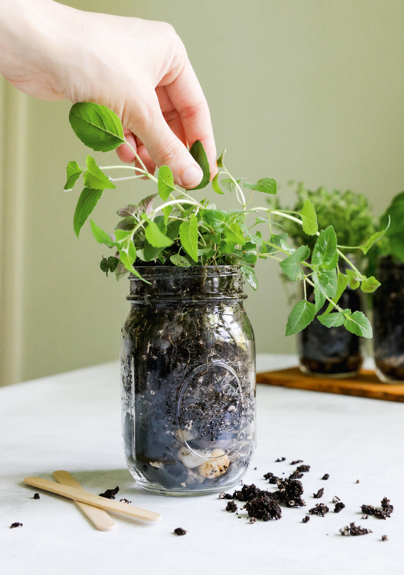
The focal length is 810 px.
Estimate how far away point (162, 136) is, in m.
0.51
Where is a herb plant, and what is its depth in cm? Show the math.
Location: (211, 226)
Edge pixels: (69, 162), (372, 291)
Size in pixels = sqrt((372 - 69)^2 + (291 - 162)^2) = 329 px
Real size: about 18.5 cm
Distance from the camera = focal length * real size / size in pixels = 810 * 18.5 / 329 = 45.5 cm
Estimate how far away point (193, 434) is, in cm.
45.9
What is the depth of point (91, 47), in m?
0.49
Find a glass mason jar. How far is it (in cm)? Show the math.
Location: (188, 379)
Edge pixels: (188, 267), (188, 493)
Size in pixels = 493 - 267 = 226 px
Real size: about 13.1 cm
Distance from the camera = focal length * real size / size in pixels = 810 * 13.1 / 226 = 47.0 cm
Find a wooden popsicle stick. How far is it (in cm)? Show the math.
Location: (93, 499)
Edge pixels: (24, 479), (160, 520)
Size in pixels = sqrt((160 - 24)^2 + (520 - 479)^2) = 142 px
Real size: about 8.1 cm
Distance from the camera = focal length * real size / size in pixels = 810 * 8.1 / 142 = 46.2 cm
